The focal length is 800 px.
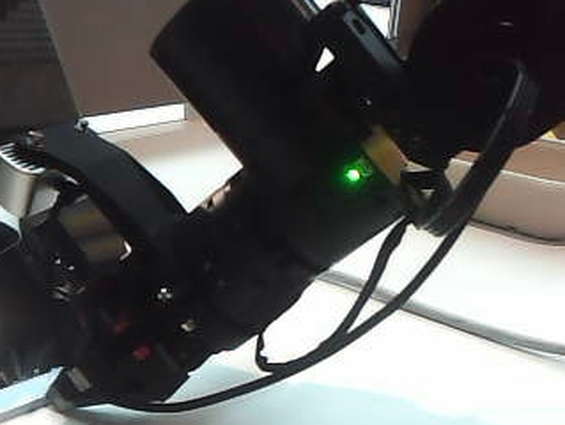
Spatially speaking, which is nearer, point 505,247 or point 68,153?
point 68,153

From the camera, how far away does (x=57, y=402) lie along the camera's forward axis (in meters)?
0.387

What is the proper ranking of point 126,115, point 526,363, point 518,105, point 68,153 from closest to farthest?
point 518,105 → point 68,153 → point 526,363 → point 126,115

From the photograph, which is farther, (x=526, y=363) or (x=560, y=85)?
(x=526, y=363)

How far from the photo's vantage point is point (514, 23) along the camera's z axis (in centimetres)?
27.3

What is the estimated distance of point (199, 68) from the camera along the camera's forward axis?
294 millimetres

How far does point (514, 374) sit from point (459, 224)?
17.4 centimetres

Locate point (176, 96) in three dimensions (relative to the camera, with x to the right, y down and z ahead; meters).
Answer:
(-0.113, -0.122, 0.862)

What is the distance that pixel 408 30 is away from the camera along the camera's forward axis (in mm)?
1060

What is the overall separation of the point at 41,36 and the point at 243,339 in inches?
9.36

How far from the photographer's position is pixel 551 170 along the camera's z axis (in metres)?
0.693

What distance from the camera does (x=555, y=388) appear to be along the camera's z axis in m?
0.433

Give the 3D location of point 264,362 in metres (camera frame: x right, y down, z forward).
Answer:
(-0.009, 0.076, 0.405)

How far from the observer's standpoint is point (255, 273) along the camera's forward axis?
1.050ft

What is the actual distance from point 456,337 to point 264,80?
0.811 ft

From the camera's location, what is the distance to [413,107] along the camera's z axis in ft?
0.956

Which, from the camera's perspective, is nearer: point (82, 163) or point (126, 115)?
point (82, 163)

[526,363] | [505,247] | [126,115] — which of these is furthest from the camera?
[126,115]

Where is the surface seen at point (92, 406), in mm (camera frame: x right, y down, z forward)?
(-94, 97, 388)

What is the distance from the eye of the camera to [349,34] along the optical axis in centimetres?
29.0

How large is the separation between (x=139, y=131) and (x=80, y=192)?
502 millimetres

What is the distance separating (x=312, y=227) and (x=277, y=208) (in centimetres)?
1.5

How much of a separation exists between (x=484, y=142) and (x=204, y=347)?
143 mm
